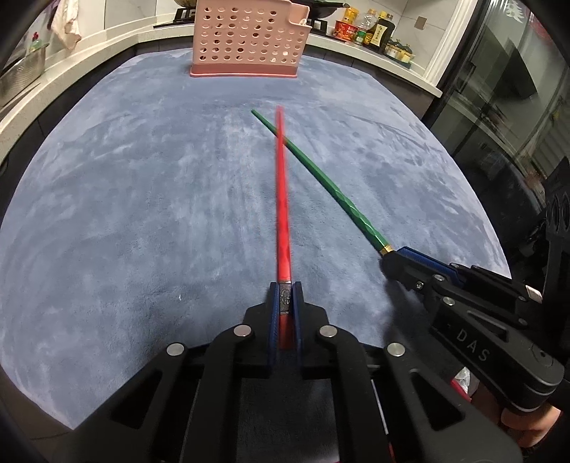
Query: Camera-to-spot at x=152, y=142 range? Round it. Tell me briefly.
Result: Roughly 17 centimetres from the viewpoint.
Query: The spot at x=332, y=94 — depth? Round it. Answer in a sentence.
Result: It's 30 centimetres away.
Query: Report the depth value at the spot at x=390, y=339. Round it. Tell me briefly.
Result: 12 centimetres or so.
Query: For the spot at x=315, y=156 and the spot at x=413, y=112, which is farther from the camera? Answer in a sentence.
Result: The spot at x=413, y=112 sits farther back.
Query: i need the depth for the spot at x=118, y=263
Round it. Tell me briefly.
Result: 11 centimetres or so.
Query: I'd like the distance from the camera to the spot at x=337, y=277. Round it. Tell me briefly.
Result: Somewhere near 14 centimetres.
